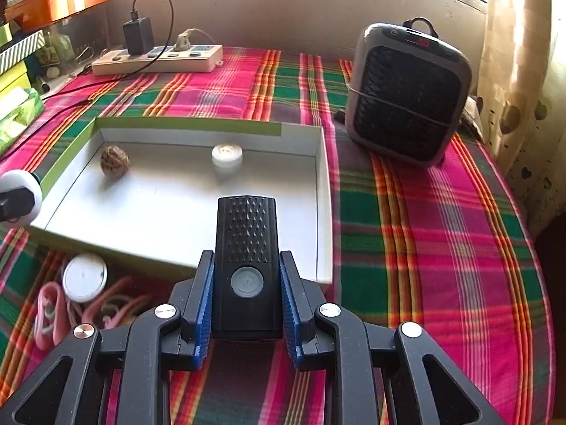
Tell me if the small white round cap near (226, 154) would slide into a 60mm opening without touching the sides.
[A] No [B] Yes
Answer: [B] Yes
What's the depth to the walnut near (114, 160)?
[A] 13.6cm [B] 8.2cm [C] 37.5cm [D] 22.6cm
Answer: [D] 22.6cm
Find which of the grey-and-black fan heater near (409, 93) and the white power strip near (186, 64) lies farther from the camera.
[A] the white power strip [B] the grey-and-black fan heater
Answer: [A] the white power strip
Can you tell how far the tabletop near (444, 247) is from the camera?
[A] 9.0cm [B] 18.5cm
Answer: [B] 18.5cm
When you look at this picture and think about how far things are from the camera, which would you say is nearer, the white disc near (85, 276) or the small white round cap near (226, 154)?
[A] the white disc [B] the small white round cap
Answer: [A] the white disc
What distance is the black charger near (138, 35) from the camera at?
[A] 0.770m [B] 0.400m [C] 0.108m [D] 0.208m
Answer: [B] 0.400m
